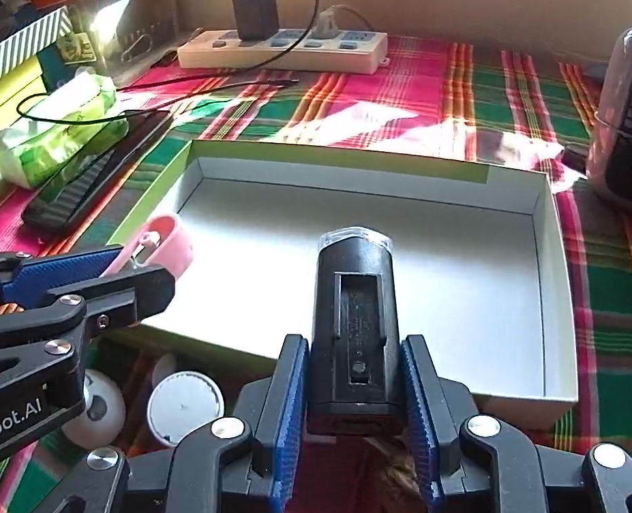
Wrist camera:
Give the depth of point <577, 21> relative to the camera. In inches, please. 15.2 in
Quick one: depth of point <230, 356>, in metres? 0.173 m
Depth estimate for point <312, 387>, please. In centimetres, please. 10.7 cm
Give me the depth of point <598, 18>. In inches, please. 14.5 in
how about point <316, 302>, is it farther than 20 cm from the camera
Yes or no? no
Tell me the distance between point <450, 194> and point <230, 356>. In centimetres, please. 16.5 cm
